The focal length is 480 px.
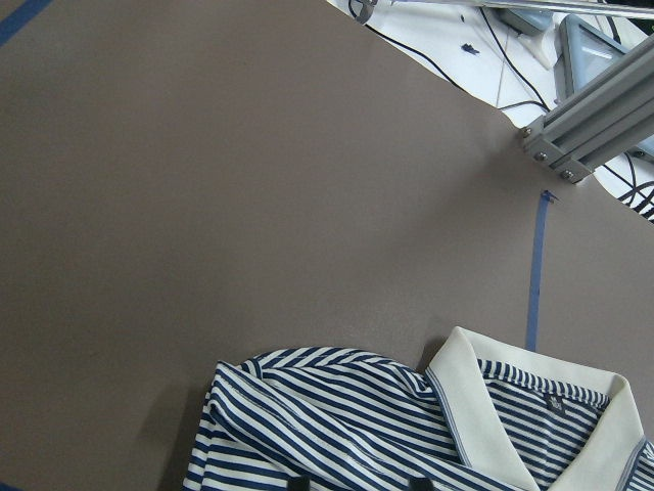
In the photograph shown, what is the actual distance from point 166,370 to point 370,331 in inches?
4.91

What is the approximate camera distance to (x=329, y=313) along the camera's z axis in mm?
292

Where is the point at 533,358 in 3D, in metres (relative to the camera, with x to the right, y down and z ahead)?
(0.150, 0.080, 0.344)

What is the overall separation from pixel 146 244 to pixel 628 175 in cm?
70.6

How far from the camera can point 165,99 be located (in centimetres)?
30.0

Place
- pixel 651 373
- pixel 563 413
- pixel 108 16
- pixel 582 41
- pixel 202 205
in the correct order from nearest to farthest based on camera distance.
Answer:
1. pixel 202 205
2. pixel 108 16
3. pixel 563 413
4. pixel 651 373
5. pixel 582 41

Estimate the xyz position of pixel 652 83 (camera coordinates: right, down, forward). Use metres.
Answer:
(0.243, -0.123, 0.352)

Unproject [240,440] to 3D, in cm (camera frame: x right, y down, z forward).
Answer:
(-4.2, 9.2, 22.8)

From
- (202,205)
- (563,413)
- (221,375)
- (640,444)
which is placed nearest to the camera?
(221,375)

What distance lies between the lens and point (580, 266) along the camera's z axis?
0.416m

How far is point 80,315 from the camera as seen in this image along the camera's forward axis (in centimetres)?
23.2

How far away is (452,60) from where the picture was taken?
0.643m

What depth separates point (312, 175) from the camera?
0.327m

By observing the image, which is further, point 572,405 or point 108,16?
point 572,405

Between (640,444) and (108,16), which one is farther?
(640,444)

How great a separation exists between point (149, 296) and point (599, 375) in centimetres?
33.7

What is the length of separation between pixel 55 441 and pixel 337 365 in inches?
5.63

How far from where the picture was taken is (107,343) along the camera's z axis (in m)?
0.233

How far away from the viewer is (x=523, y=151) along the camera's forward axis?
44.0cm

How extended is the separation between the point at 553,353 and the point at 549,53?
0.591m

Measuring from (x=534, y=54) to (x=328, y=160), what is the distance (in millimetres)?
576

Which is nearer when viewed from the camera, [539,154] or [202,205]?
[202,205]

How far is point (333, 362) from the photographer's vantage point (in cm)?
27.6
